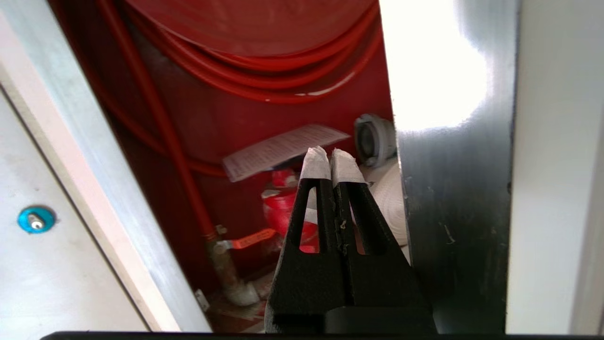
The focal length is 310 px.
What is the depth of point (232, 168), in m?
0.49
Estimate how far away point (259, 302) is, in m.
0.58
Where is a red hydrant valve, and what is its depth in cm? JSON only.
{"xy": [283, 207], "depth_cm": 52.0}
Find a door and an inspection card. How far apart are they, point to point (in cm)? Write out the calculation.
Door: at (63, 264), depth ≈ 56.5 cm
Inspection card: at (283, 150), depth ≈ 50.0 cm
Offset in the image plane ≈ 45.8 cm
Depth offset = 56.5 - 50.0 = 6.5 cm
Total distance = √(offset in the image plane² + depth offset²) = √(45.8² + 6.5²) = 46.3 cm
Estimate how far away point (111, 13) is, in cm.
38.1
